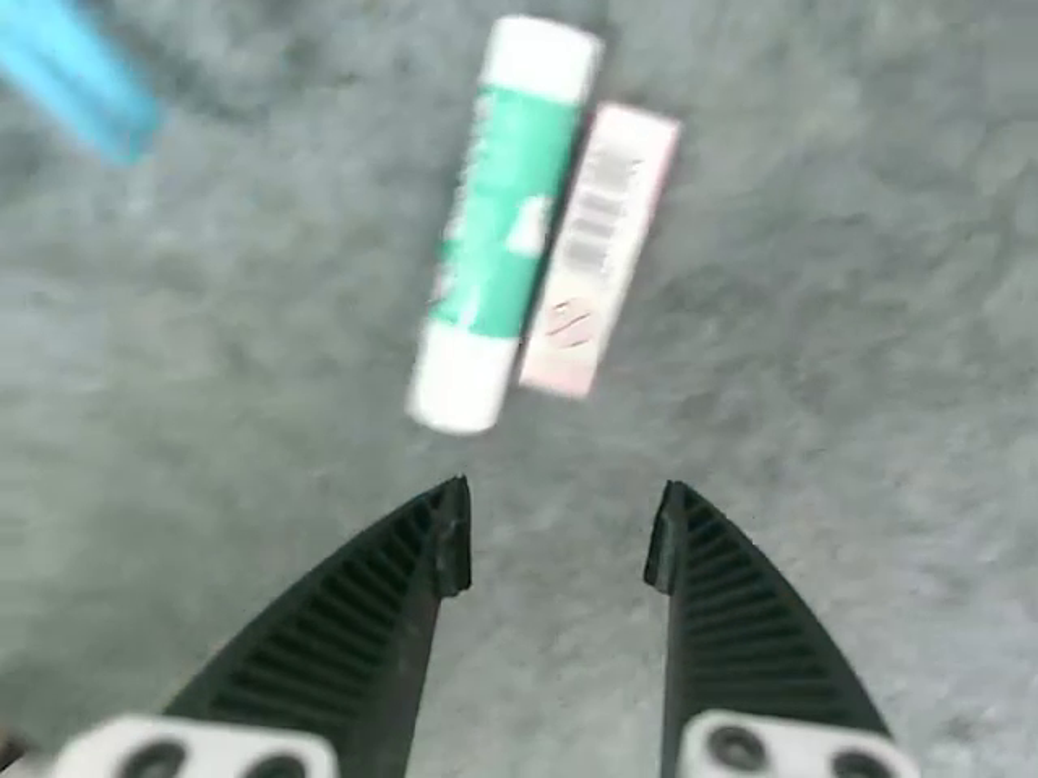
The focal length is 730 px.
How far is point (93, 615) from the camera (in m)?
0.186
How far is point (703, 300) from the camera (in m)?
0.178
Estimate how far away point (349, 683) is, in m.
0.086
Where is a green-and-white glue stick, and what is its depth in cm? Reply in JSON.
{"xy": [495, 221], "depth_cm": 15.2}
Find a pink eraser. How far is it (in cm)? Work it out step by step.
Location: (594, 253)
Edge pixels: (548, 391), (642, 111)
Size in pixels = sqrt((642 - 548)**2 + (391 - 111)**2) = 295 px
Actual size ~ 6.3 cm
Distance from the camera = focal length * actual size / size in pixels = 730 * 6.3 / 295 = 15.6 cm
